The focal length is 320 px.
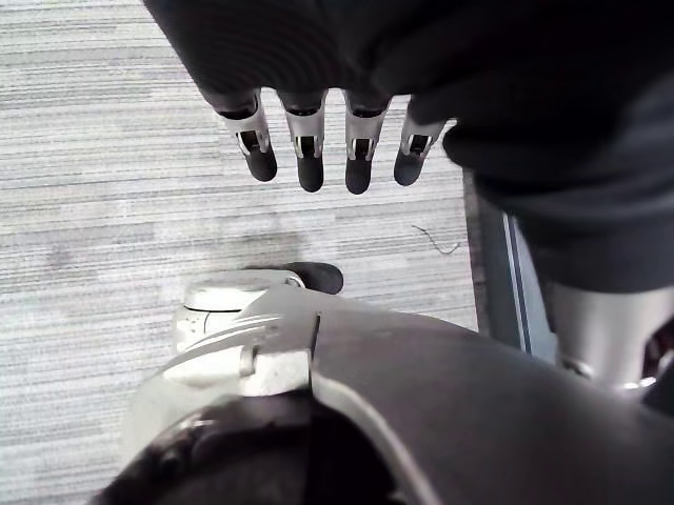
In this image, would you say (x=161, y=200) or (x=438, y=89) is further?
(x=161, y=200)

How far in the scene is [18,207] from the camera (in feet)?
1.68

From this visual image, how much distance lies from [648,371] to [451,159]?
0.07m

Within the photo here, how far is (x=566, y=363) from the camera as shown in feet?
0.28

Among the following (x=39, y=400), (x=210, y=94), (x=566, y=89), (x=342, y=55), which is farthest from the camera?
(x=39, y=400)

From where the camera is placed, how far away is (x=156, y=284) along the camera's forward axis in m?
0.54

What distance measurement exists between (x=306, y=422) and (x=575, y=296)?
6.9 centimetres

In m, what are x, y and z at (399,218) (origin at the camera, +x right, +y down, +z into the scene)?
(0.101, -0.083, 0.604)

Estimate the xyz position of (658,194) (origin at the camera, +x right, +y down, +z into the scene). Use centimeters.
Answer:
(5.6, -1.2, 5.7)

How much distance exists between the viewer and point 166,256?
544mm

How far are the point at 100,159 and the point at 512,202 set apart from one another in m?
0.67

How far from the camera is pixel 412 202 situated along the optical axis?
609mm

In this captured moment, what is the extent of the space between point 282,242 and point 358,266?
145mm

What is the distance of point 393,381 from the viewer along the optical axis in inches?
2.86

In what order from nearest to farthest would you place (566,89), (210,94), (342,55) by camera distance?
1. (566,89)
2. (342,55)
3. (210,94)

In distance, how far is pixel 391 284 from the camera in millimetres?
594

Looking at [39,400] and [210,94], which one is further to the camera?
[39,400]

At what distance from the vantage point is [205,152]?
563 mm

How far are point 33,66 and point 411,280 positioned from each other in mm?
752

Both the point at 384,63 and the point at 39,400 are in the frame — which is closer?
the point at 384,63

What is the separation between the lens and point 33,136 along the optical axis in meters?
0.52

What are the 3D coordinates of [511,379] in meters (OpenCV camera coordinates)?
(0.038, 0.027, 0.074)

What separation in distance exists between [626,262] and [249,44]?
0.09m
